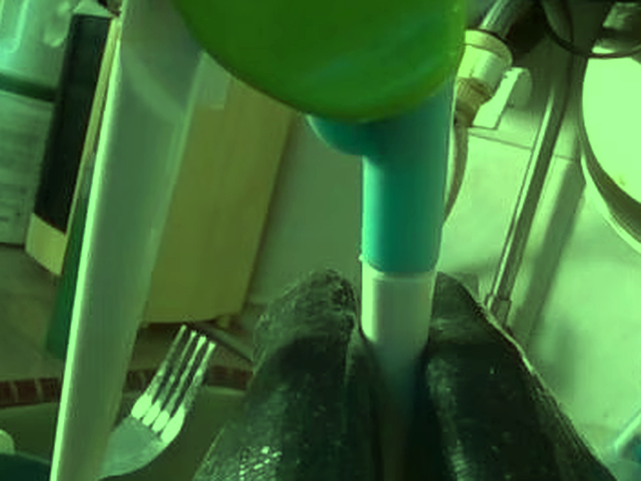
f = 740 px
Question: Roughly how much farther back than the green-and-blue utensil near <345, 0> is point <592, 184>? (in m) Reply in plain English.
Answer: That's about 0.515 m.

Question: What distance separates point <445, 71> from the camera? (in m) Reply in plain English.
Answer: Close to 0.062 m.

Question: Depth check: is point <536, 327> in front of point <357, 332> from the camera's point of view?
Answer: no

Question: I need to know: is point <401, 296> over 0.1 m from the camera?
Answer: no

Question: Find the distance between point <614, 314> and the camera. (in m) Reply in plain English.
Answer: It's roughly 0.587 m from the lens.

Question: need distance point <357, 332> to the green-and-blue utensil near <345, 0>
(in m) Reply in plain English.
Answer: Around 0.034 m, point to point.

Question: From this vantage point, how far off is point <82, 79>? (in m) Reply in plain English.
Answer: The depth is 0.766 m.

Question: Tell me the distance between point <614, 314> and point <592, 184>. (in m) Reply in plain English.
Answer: I get 0.107 m.

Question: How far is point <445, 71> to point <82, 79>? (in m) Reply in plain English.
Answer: roughly 0.765 m

